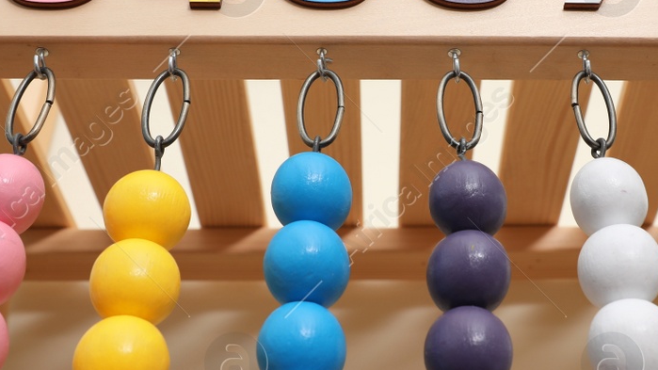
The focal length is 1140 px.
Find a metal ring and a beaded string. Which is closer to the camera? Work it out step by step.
Metal ring: at (183, 110), depth ≈ 25.1 cm
Beaded string: at (306, 366), depth ≈ 22.7 cm
Compare the depths: 22.7 < 25.1
Answer: beaded string
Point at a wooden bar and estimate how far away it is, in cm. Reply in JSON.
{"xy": [409, 252], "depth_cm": 36.9}
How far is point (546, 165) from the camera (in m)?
0.36
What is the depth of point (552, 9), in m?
0.28
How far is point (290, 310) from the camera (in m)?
0.23
